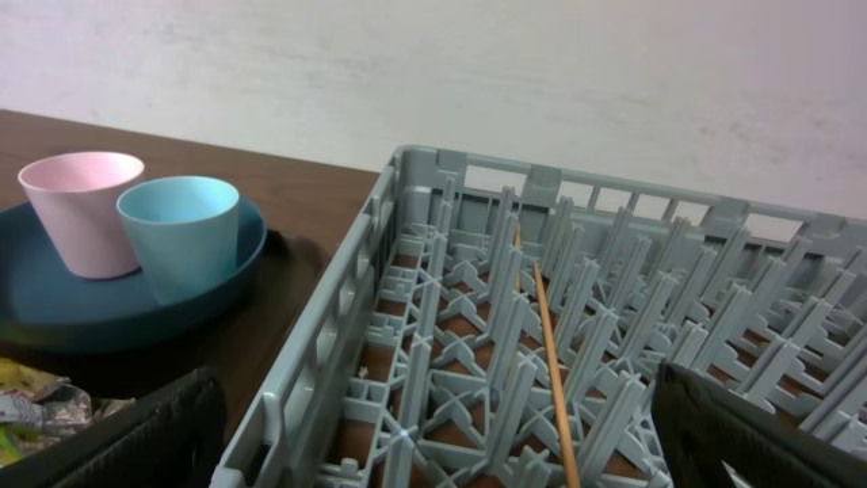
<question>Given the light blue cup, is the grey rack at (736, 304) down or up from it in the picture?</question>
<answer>down</answer>
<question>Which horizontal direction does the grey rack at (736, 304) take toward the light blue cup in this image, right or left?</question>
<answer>left</answer>
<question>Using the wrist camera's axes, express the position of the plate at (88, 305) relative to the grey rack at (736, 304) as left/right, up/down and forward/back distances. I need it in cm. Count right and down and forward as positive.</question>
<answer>(-47.1, +0.3, +1.2)</answer>
